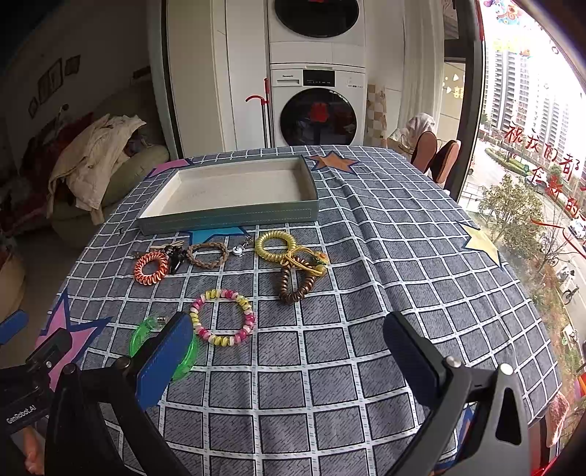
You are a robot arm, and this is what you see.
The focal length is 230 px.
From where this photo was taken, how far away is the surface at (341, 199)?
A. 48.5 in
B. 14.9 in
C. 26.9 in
B.
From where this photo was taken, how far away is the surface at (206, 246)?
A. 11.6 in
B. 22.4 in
A.
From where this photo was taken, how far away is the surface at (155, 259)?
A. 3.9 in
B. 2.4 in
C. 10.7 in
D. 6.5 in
C.
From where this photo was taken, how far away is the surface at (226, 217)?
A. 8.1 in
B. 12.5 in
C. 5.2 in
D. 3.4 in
B.
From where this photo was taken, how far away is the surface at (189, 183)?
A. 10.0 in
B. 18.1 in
B.
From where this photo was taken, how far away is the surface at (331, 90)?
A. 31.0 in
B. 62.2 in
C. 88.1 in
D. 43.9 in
D.
